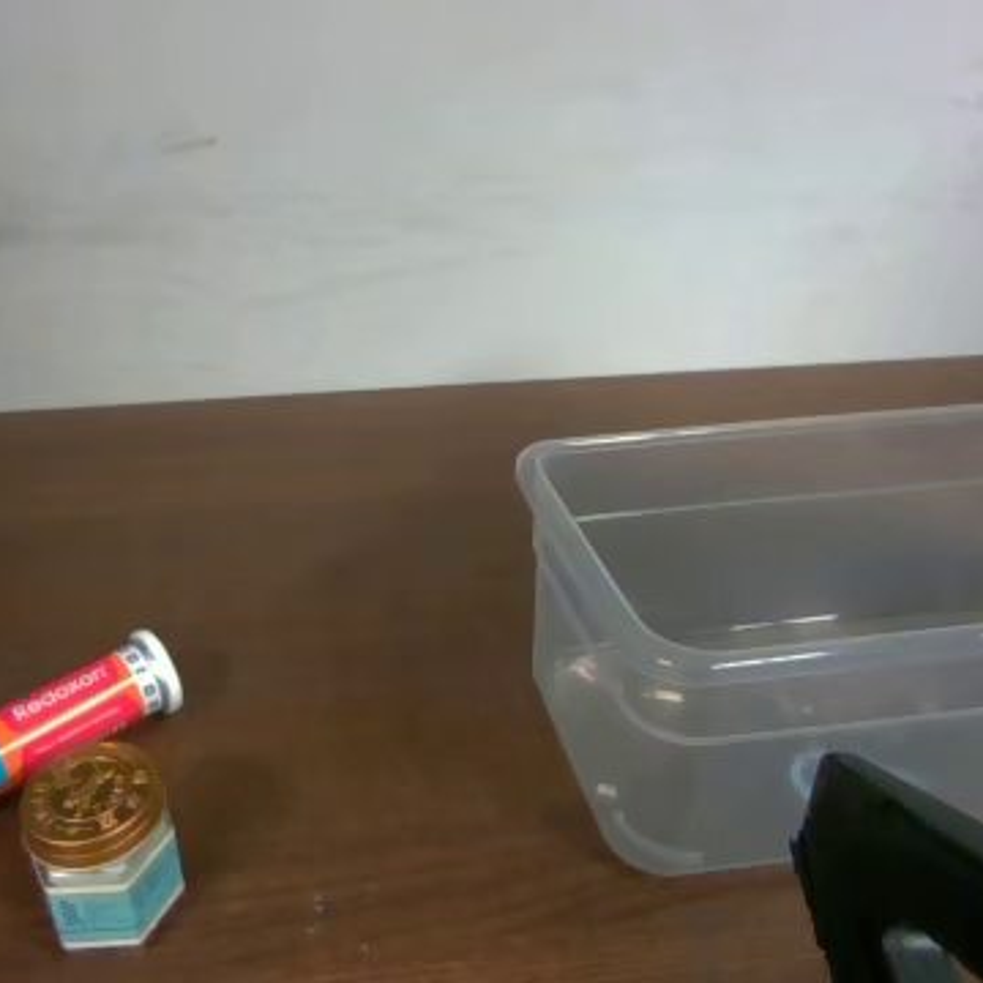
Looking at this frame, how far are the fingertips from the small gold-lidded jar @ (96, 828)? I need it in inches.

Measured from the fingertips, the small gold-lidded jar @ (96, 828) is 6.9 in away.

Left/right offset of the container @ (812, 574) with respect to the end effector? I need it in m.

The side offset from the fingertips to the container @ (812, 574) works out to 0.182 m right.

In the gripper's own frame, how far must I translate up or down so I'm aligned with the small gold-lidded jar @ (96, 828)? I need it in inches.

The TCP, moving up or down in the end effector's frame to center on the small gold-lidded jar @ (96, 828), needs to go 4.6 in down.

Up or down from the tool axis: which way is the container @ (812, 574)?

In the end effector's frame, the vertical direction toward the container @ (812, 574) is down.

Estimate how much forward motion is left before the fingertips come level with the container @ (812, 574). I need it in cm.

Along where the gripper points, the separation between its tips and the container @ (812, 574) is 25.1 cm.

